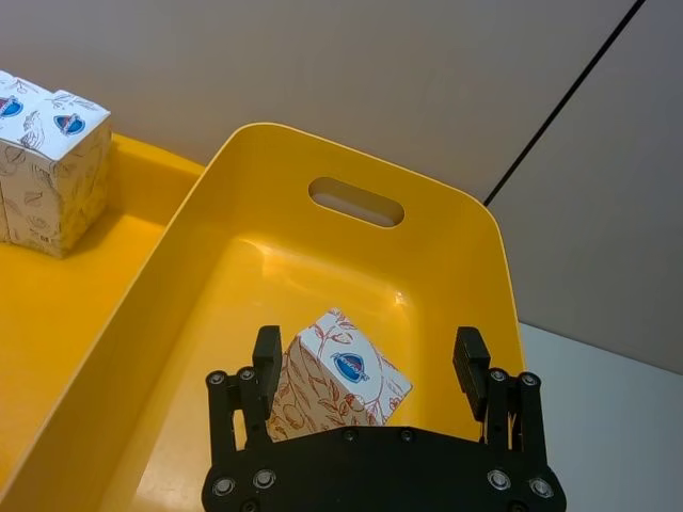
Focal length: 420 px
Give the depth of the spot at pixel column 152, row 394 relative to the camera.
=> Approximately 27 centimetres.
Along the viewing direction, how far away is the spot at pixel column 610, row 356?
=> Close to 44 centimetres.
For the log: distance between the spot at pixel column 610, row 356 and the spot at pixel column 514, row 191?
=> Roughly 25 centimetres.
